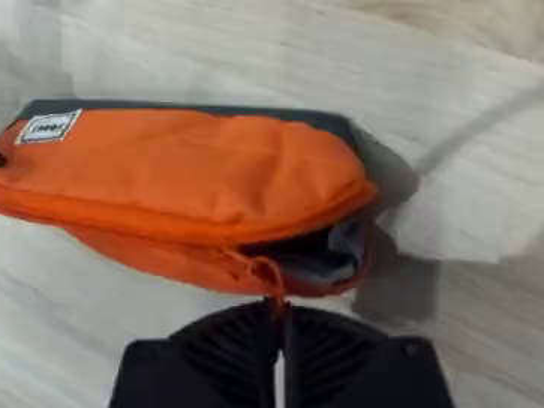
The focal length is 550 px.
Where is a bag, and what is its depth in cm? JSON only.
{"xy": [216, 194], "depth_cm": 21.4}
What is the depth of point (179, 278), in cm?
24.5
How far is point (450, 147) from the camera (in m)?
0.247
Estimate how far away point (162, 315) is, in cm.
34.3
